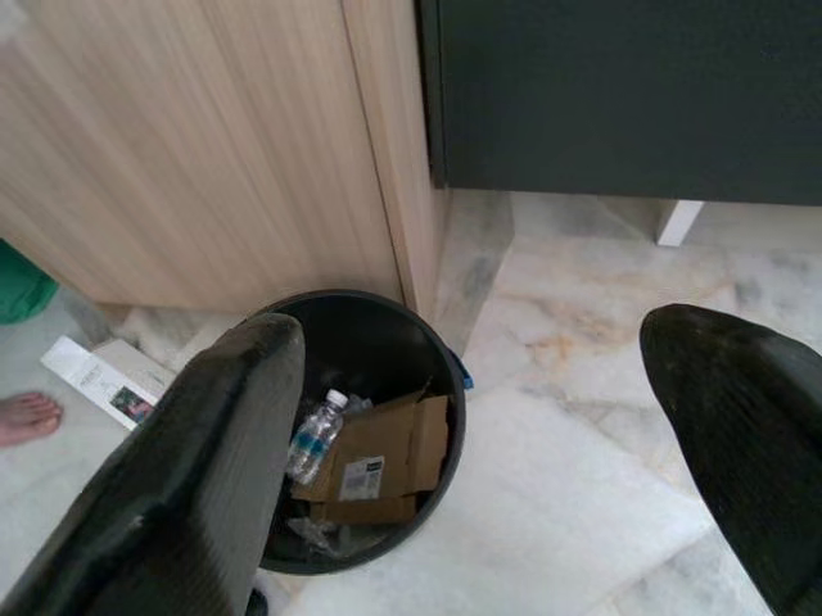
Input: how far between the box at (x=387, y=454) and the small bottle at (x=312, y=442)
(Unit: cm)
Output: Roughly 14.8 cm.
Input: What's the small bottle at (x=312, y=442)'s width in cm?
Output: Roughly 4.9 cm.
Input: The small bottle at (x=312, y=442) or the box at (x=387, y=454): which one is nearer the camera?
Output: The box.
